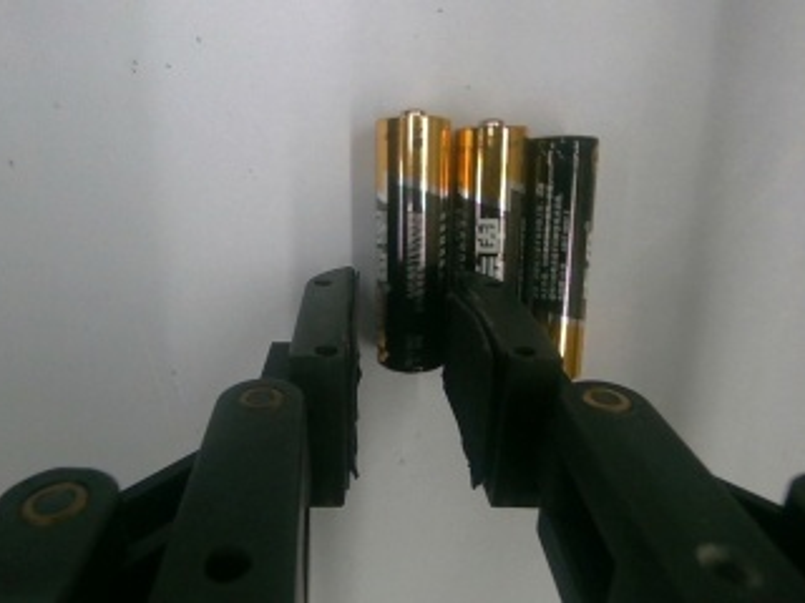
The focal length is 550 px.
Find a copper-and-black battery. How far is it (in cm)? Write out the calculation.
Position in the image: (562, 157)
Opposite edges: (529, 256), (587, 256)
Size in the image = 587 - 529 = 58 px
Real size ≈ 1.1 cm
Depth = focal length × real size / size in the image = 550 × 1.1 / 58 = 10.4 cm
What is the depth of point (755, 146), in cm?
12.0
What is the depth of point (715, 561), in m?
0.045
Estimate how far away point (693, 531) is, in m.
0.048
